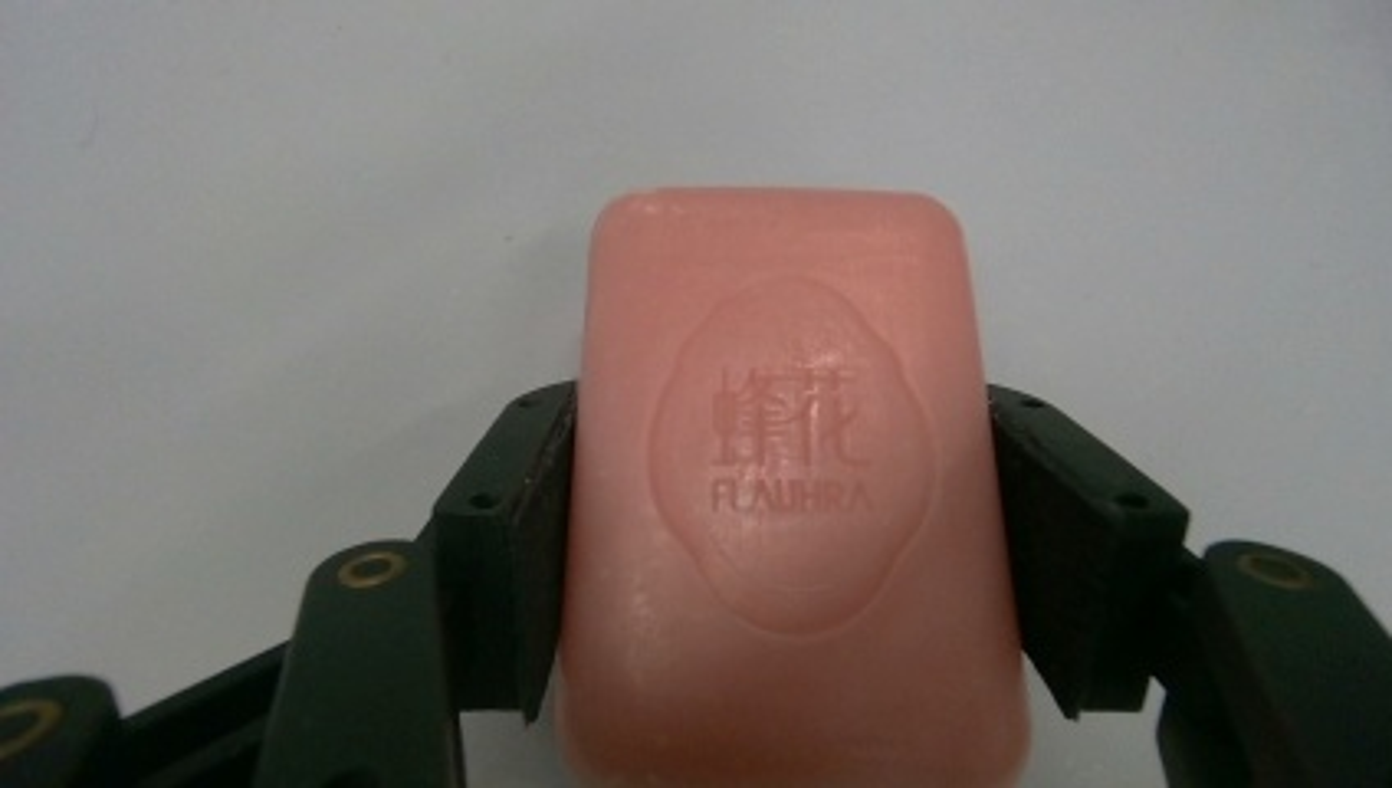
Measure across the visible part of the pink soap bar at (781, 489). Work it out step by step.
Real size: about 4.6 cm
Endpoints: (576, 489), (993, 489)
Size in pixels = 993 - 576 = 417 px
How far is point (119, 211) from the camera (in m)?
0.12
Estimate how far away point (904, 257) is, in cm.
8.4
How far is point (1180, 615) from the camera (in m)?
0.07
